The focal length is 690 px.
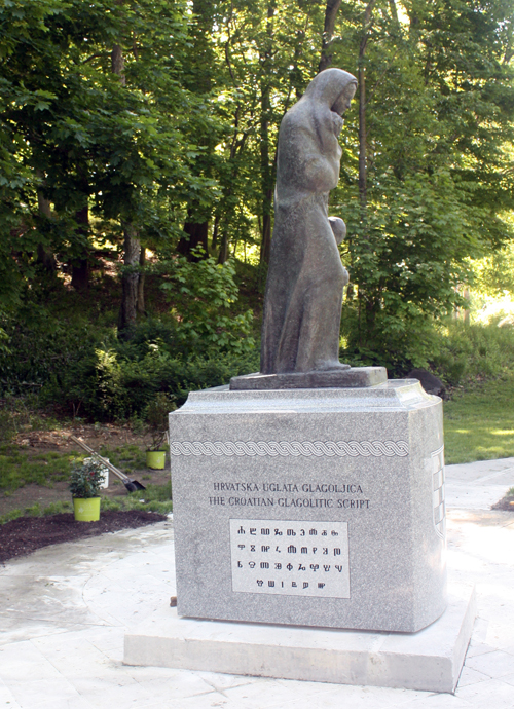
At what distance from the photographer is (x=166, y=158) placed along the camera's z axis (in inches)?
400

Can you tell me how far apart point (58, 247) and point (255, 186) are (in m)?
11.9

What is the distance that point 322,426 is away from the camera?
3.83m

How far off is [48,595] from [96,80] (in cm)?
826

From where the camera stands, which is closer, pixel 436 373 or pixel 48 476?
pixel 48 476

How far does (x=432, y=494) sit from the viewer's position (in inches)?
156

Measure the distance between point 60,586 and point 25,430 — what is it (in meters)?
7.39

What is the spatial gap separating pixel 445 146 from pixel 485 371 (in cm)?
635

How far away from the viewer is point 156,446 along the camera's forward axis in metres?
10.4

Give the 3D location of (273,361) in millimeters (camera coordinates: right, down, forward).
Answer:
(113, 45, 4629)

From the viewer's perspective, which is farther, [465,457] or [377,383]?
[465,457]

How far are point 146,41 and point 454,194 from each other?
8.24 meters

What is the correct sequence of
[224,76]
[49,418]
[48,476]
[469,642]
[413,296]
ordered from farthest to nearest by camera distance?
[224,76] > [413,296] > [49,418] > [48,476] > [469,642]

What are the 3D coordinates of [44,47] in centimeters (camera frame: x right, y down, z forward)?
(-284, -411, 927)

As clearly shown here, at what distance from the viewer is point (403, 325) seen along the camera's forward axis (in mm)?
15859

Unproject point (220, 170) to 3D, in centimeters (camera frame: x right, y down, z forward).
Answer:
(-106, -535, 2008)

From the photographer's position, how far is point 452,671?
3.42m

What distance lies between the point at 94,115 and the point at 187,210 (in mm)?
9648

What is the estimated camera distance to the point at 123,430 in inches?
492

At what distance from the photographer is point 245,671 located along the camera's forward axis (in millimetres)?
3719

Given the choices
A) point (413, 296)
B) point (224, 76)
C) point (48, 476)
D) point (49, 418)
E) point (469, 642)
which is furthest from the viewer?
point (224, 76)

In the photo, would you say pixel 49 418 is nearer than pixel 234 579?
No

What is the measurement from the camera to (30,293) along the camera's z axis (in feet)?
47.7
